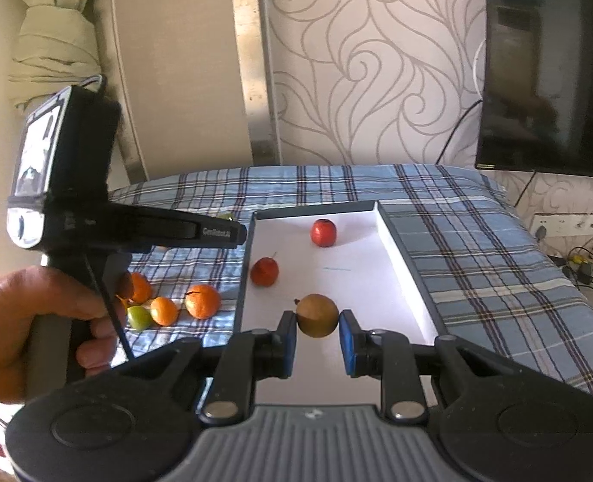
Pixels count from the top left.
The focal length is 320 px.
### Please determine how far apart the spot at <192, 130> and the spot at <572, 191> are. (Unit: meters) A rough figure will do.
1.08 m

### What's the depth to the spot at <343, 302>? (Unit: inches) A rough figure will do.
13 in

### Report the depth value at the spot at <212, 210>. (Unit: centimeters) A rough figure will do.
53 cm

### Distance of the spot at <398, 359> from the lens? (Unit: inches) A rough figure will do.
3 in

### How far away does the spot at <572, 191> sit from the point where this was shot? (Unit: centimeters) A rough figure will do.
69 cm

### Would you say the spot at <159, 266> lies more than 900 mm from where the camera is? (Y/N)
N

